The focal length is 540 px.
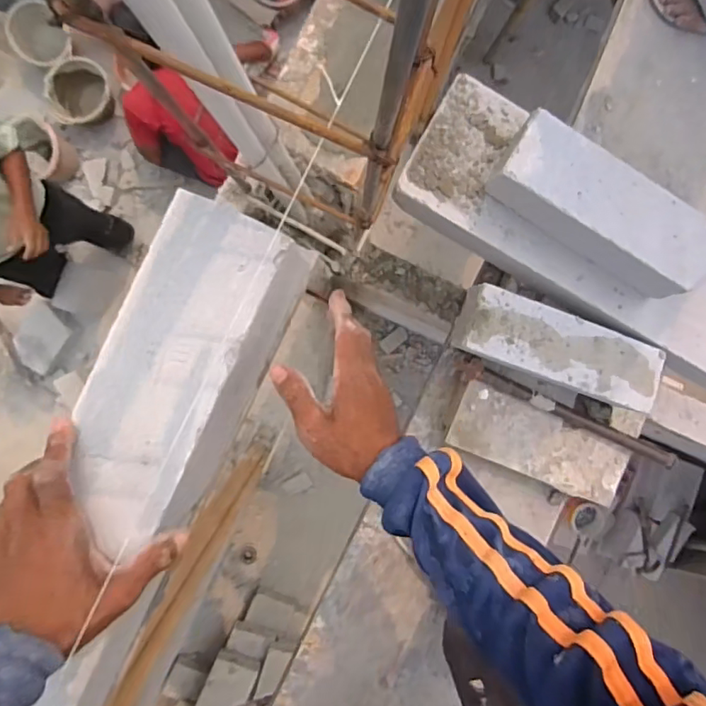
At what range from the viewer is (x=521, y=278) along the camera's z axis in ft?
2.756

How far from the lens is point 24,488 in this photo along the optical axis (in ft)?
1.467

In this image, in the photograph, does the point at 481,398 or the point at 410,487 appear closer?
the point at 410,487

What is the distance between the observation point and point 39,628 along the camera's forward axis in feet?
1.308

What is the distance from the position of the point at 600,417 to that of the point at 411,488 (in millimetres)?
599

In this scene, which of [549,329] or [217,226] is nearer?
[217,226]

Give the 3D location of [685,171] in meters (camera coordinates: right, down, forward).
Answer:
(0.589, -0.322, 0.863)

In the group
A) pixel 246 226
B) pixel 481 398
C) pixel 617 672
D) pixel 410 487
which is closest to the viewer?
pixel 617 672

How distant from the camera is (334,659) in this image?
0.953 meters

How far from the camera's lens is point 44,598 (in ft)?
1.344

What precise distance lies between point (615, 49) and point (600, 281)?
428mm

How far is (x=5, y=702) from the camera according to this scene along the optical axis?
14.36 inches

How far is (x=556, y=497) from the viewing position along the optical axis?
936 millimetres

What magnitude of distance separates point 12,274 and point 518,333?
2.251 m

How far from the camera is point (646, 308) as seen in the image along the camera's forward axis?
0.757 m

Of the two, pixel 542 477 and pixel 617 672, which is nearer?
pixel 617 672

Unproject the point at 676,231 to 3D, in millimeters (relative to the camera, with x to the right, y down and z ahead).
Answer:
(426, -161, 650)

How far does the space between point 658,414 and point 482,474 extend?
400 millimetres

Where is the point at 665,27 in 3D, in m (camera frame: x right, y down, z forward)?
(0.545, -0.565, 0.831)

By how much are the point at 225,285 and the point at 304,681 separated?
2.510 feet

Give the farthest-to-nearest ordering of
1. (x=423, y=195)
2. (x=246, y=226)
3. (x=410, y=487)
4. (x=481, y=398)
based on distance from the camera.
(x=481, y=398), (x=423, y=195), (x=246, y=226), (x=410, y=487)

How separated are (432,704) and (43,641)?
2.511ft

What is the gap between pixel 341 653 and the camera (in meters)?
0.954
